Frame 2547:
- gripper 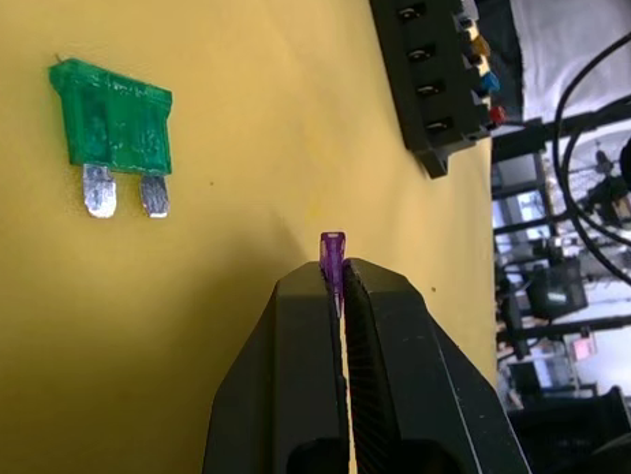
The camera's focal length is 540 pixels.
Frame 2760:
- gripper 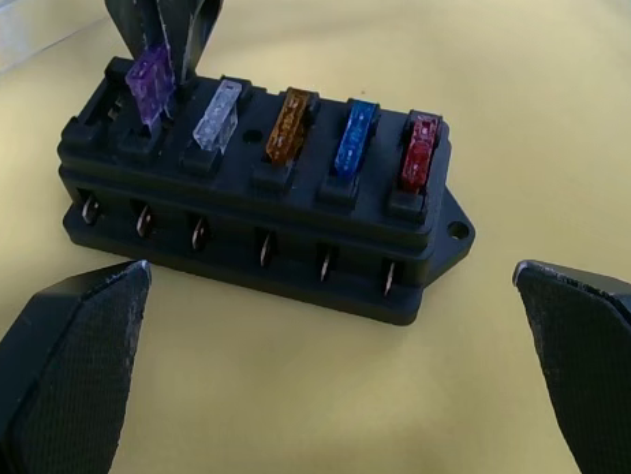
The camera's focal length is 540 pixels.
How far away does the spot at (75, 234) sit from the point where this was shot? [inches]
5.5 inches
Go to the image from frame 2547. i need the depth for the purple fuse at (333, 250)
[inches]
3.9 inches
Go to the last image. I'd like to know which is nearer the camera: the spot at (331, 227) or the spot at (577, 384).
The spot at (577, 384)
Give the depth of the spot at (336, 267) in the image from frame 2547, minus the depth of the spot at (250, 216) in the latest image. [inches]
-1.2 inches
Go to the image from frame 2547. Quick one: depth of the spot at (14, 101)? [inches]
2.8 inches
